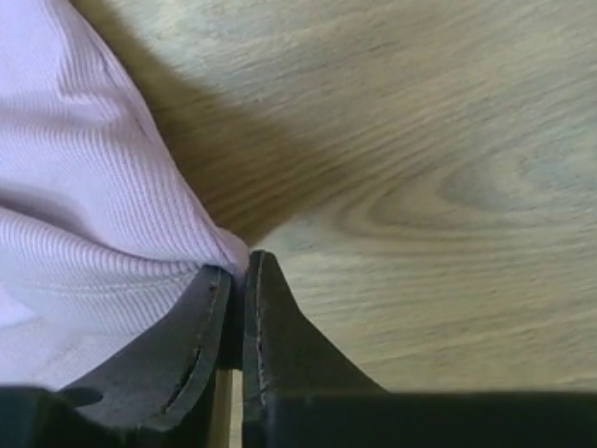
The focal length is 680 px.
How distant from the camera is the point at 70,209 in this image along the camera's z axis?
18.0 cm

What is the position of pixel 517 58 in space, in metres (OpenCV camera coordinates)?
(0.056, -0.043, 0.174)

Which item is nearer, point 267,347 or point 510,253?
point 267,347

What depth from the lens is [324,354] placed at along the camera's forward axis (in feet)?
0.30

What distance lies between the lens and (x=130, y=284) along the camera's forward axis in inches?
6.74

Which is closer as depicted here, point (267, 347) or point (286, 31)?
point (267, 347)

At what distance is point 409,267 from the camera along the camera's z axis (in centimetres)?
19.6

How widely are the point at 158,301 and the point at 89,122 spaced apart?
2.10 inches

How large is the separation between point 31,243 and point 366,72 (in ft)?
0.33

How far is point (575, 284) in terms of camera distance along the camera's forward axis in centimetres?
19.0

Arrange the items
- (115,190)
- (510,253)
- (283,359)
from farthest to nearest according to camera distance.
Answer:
(510,253), (115,190), (283,359)

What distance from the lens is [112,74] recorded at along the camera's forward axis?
18.7 centimetres

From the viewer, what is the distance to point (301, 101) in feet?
0.61

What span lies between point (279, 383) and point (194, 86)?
0.13 meters

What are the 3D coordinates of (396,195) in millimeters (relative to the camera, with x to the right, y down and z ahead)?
(27, -8, 190)

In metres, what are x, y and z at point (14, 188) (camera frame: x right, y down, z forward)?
(-0.082, -0.010, 0.190)

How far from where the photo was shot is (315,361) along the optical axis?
8.8 cm

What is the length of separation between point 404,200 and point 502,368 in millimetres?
58

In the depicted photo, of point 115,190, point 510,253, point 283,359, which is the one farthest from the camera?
point 510,253

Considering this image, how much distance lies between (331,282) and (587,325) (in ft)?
0.24

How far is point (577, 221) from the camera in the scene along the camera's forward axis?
184 millimetres

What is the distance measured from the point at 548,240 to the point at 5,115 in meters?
0.16

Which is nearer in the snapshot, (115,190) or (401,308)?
(115,190)
